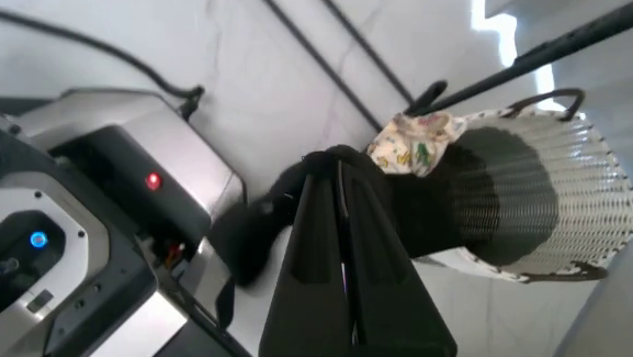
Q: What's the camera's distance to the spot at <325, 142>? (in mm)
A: 1016 millimetres
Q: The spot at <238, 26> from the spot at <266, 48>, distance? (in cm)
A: 9.3 centimetres
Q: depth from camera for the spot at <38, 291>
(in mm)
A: 370 millimetres
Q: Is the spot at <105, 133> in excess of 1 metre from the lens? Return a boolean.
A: false
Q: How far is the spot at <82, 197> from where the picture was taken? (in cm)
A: 39.7 centimetres
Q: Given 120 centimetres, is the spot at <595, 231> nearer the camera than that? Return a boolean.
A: true
